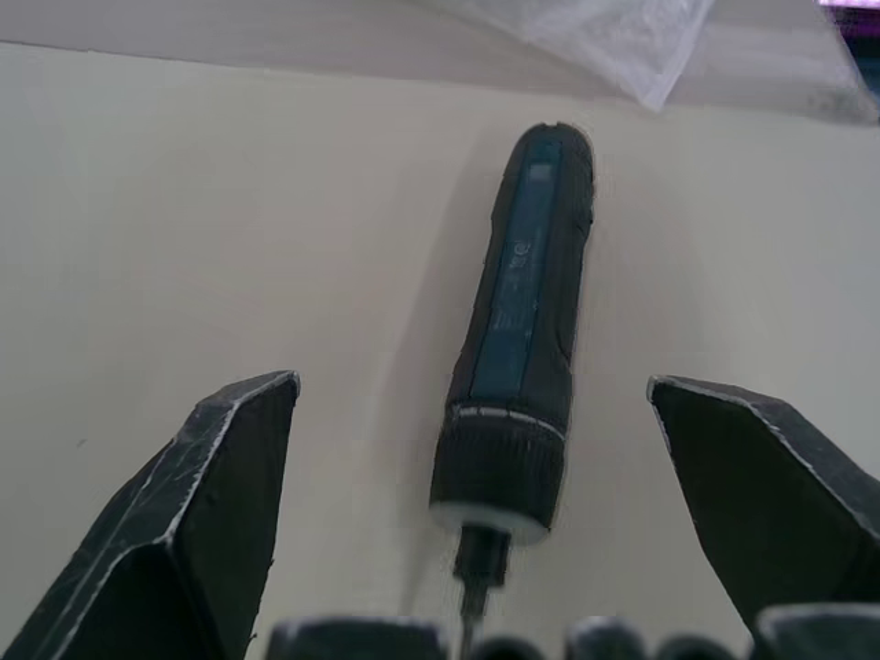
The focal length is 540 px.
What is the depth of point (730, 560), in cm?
7.8
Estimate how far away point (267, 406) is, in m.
0.084
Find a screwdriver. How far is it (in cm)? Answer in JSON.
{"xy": [523, 330], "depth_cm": 16.8}
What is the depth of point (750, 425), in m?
0.073
